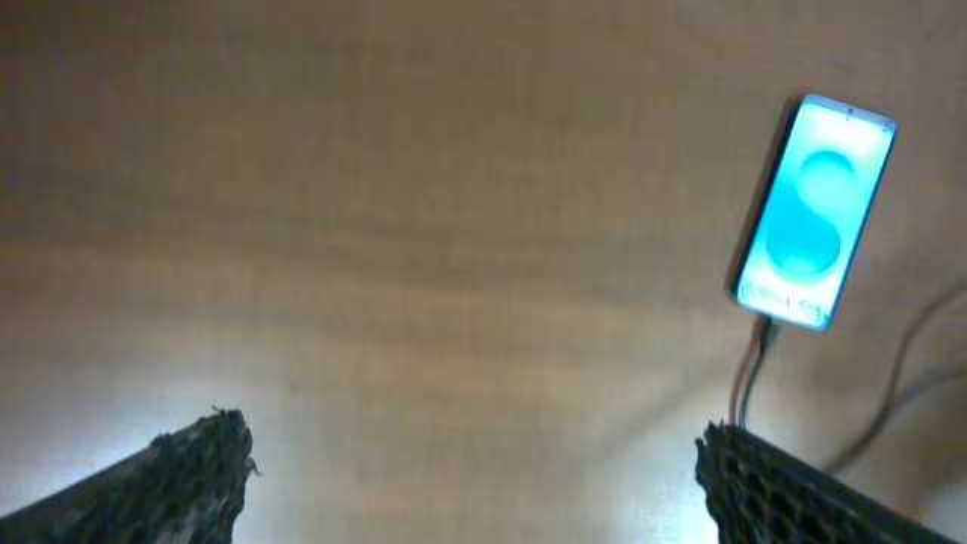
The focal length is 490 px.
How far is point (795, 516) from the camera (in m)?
0.071
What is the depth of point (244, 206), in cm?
36.1
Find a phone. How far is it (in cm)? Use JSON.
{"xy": [831, 160], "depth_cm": 35.9}
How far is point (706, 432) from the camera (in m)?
0.369
